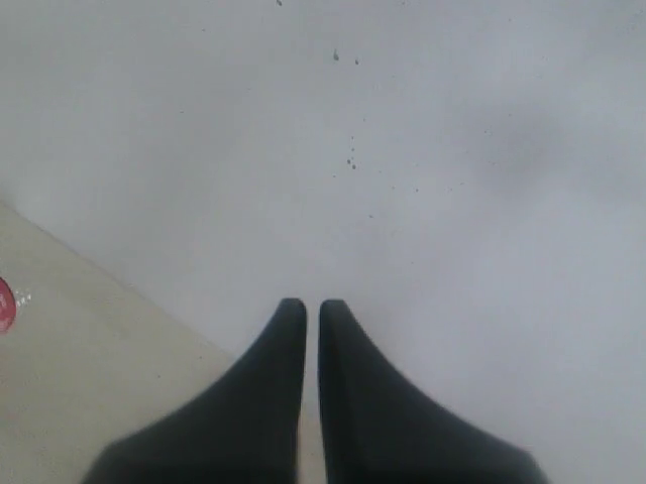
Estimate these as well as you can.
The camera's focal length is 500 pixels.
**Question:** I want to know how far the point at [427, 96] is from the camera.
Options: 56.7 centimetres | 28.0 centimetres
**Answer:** 56.7 centimetres

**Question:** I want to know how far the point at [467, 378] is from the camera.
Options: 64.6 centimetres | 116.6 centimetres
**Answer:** 64.6 centimetres

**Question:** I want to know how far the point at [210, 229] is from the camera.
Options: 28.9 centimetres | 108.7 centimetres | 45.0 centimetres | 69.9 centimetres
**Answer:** 69.9 centimetres

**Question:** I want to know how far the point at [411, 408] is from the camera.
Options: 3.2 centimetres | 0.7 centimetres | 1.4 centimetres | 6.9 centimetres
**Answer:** 6.9 centimetres

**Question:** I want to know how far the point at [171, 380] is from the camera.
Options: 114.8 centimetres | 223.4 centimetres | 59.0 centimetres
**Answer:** 59.0 centimetres

